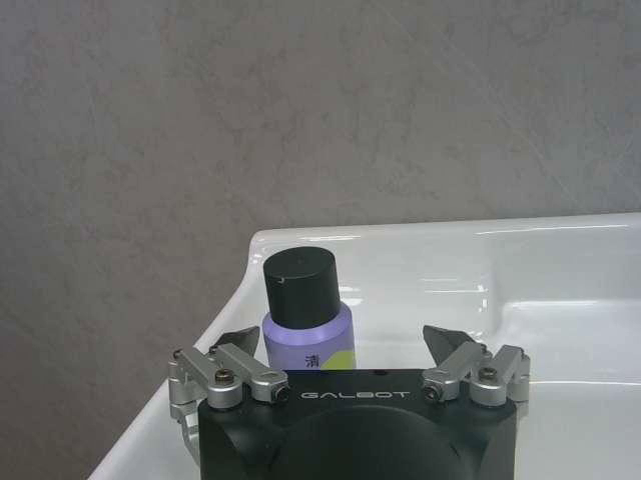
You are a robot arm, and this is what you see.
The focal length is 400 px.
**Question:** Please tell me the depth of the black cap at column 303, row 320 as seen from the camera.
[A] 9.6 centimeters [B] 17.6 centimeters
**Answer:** B

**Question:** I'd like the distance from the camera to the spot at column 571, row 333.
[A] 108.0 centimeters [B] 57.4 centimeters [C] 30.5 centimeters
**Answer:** C

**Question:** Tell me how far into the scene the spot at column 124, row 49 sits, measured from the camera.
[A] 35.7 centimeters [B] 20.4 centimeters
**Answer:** A

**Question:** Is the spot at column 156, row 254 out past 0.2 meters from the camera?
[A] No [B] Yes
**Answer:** B

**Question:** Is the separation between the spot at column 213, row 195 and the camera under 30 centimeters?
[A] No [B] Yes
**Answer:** A

